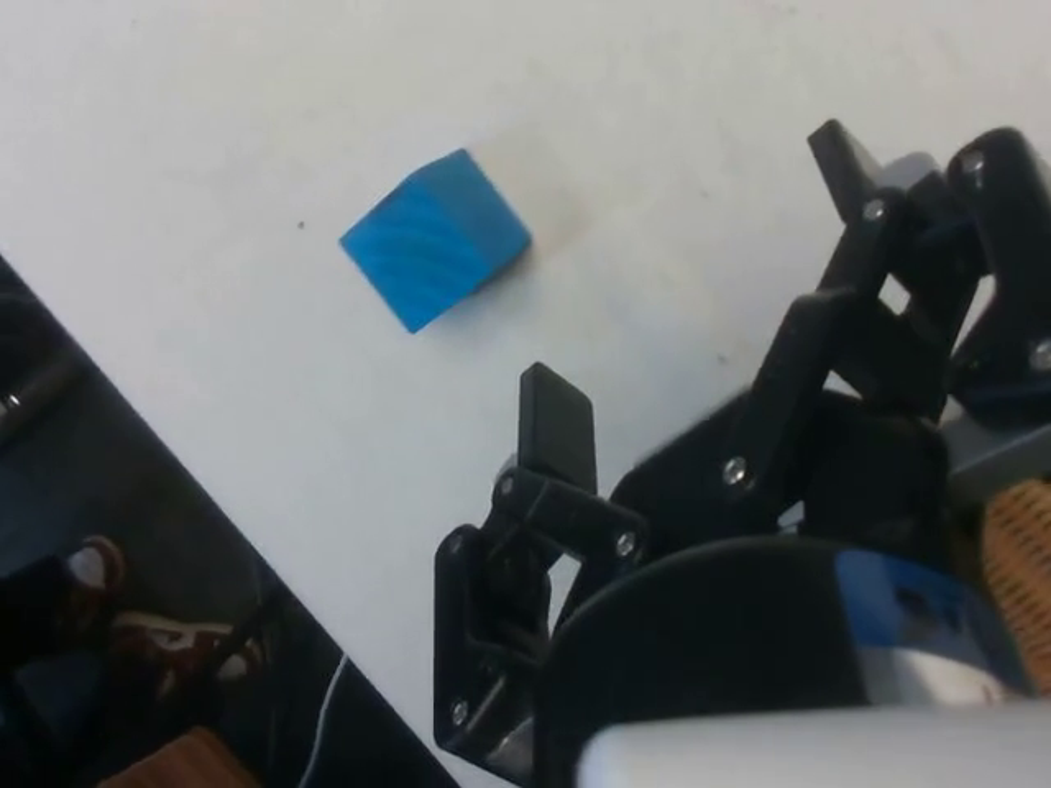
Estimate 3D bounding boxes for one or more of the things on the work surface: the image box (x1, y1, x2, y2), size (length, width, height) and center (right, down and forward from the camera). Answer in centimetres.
blue wooden cube: [340, 149, 530, 333]; [4.9, 4.9, 5.1]; [-3.4, -6.6, 42.0] cm

